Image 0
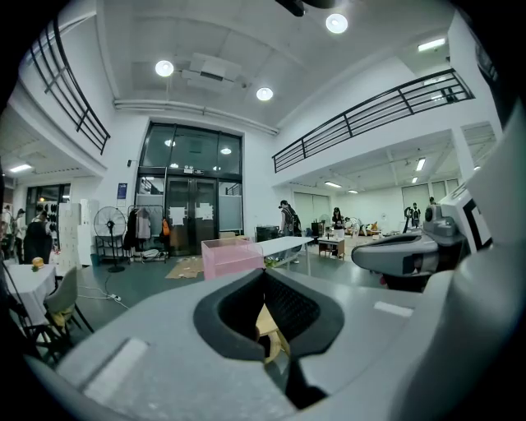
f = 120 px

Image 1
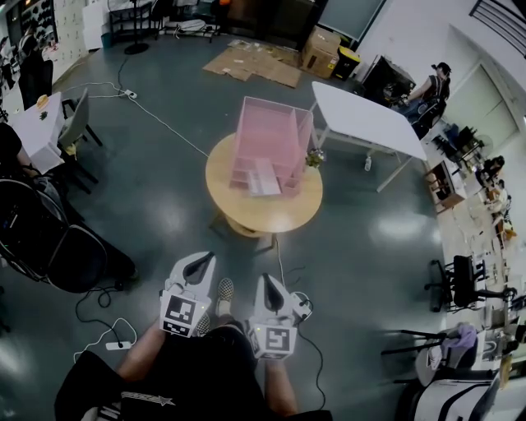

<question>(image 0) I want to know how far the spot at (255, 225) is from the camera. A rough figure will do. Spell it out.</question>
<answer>fourteen feet</answer>
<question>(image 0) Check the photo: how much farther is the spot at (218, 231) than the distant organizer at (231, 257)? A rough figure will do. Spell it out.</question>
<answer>ten feet</answer>
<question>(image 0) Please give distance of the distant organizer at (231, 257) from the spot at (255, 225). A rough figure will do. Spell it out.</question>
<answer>twelve feet</answer>
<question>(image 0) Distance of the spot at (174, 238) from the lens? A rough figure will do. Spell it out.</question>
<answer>ten feet</answer>
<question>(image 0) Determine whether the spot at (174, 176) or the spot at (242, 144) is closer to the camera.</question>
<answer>the spot at (174, 176)</answer>
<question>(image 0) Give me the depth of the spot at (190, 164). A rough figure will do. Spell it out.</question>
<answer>twelve feet</answer>
